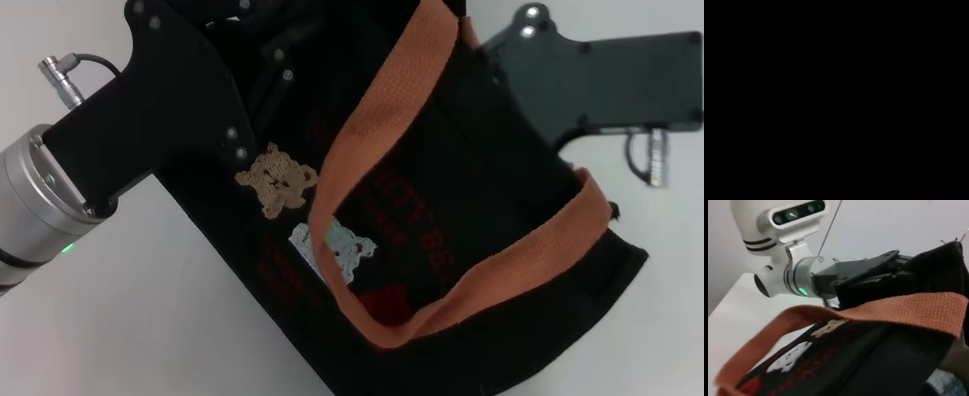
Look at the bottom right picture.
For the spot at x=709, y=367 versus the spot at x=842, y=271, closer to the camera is the spot at x=842, y=271.
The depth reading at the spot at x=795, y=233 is three hundred twenty millimetres.
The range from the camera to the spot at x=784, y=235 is three hundred twelve millimetres.
